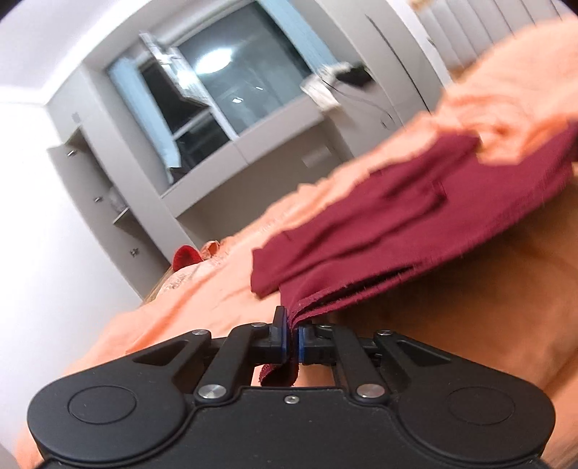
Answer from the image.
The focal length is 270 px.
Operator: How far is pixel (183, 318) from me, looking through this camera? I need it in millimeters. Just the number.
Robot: 517
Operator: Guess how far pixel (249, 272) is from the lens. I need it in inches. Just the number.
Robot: 21.5
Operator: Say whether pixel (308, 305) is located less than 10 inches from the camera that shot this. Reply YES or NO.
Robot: YES.
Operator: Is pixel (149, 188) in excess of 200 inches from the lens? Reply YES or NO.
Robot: NO.
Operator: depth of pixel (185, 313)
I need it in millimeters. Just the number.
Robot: 536
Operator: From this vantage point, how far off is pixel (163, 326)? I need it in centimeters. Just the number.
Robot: 51.3
